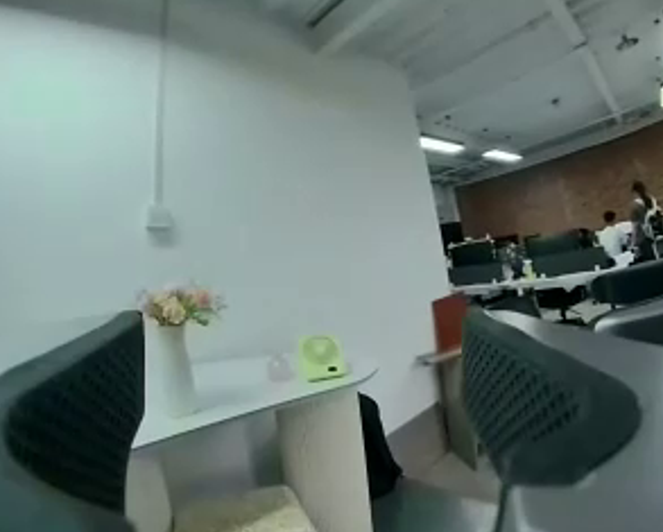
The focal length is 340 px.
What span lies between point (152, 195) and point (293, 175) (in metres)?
0.710

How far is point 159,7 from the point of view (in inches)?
46.33

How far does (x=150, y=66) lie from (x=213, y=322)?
3.730 ft

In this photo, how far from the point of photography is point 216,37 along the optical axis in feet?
4.536

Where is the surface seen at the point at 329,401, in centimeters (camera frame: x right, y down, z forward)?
(-0.4, 42.8, 111.1)

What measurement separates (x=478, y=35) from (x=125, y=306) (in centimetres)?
287.3

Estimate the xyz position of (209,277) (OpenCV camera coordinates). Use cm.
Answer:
(-49.6, 6.2, 138.7)

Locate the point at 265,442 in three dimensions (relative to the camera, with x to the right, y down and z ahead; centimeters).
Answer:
(-27.3, 79.4, 153.0)

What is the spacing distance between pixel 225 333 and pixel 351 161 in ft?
3.897

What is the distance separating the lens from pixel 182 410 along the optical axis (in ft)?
2.814

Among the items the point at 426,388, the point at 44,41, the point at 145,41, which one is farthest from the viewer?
the point at 426,388

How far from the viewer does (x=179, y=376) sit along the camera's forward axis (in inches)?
33.80

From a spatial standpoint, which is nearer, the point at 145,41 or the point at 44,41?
the point at 44,41

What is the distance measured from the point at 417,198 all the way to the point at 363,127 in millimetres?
648

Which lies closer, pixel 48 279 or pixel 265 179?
pixel 48 279

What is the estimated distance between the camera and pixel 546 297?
12.791ft

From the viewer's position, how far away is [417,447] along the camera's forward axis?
2.106 m

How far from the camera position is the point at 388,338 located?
6.779 ft

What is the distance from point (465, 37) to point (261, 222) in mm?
2133

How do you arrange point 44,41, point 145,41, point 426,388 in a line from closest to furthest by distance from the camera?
point 44,41 < point 145,41 < point 426,388

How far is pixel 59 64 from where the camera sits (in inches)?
36.90

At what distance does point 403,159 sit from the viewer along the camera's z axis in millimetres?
2312

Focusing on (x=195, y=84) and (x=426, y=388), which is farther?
(x=426, y=388)
